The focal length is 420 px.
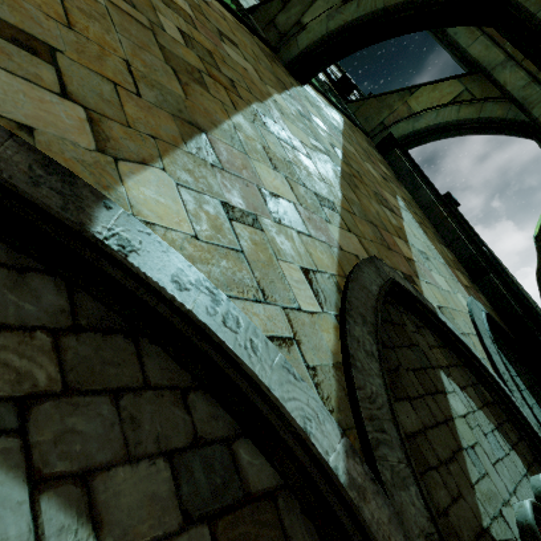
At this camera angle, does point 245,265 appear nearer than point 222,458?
No

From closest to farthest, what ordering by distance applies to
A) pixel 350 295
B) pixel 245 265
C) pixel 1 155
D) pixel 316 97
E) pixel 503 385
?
pixel 1 155
pixel 245 265
pixel 350 295
pixel 503 385
pixel 316 97

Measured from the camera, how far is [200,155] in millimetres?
2939

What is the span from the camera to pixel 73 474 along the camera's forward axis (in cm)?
116

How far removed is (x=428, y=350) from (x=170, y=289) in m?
3.31

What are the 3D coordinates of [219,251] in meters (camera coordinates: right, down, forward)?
(-0.29, -0.11, 2.35)

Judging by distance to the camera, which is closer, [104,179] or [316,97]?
[104,179]

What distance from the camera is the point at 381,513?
1884mm

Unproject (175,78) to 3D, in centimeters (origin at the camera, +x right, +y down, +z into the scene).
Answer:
(-78, -157, 349)

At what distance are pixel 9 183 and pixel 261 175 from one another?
2397mm

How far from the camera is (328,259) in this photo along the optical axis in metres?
3.57

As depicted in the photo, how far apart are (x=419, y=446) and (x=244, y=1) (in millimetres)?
10219

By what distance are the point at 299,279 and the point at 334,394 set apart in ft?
2.81

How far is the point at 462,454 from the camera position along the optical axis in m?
3.30

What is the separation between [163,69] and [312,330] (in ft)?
7.94

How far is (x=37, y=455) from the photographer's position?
111 cm

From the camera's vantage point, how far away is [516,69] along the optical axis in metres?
9.74

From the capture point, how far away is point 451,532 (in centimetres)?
247

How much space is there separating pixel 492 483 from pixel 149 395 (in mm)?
3152

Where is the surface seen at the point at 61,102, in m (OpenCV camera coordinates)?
(-1.05, -0.84, 2.09)

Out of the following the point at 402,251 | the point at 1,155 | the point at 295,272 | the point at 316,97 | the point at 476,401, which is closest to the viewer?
the point at 1,155

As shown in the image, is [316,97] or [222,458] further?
[316,97]

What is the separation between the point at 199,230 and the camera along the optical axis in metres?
2.33
